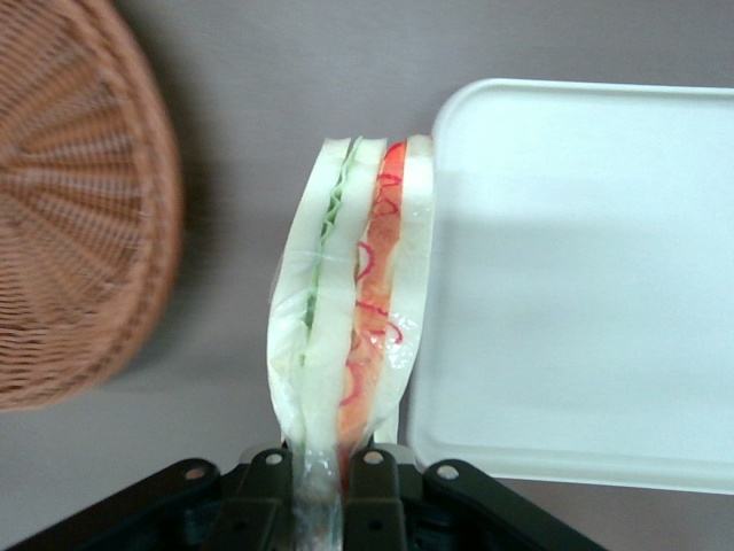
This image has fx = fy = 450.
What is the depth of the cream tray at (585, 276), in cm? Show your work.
Real span: about 27.2 cm
Edges: (569, 482), (586, 84)
Apparent span = sqrt((586 - 569)^2 + (482 - 84)^2) = 398 px
Depth = focal length * real span / apparent span = 450 * 27.2 / 398 = 30.8 cm
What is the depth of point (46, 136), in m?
0.26
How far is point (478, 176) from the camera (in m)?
0.27
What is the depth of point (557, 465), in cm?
32.6
